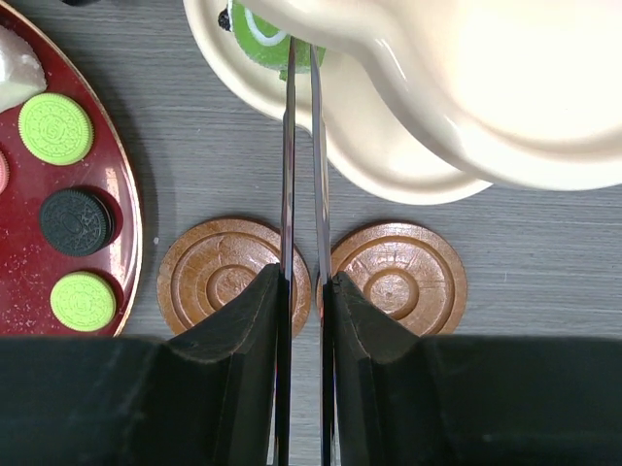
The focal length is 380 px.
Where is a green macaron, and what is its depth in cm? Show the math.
Pixel: (56, 128)
Opposite edges: (31, 153), (79, 105)
Span in pixels = sqrt((79 - 31)**2 + (153 - 105)**2) = 68 px
True span ~ 4.5 cm
Depth = focal length * true span / span in pixels = 380 * 4.5 / 68 = 25.1 cm
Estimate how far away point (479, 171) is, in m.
0.119
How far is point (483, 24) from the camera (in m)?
0.114
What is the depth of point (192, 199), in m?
0.263
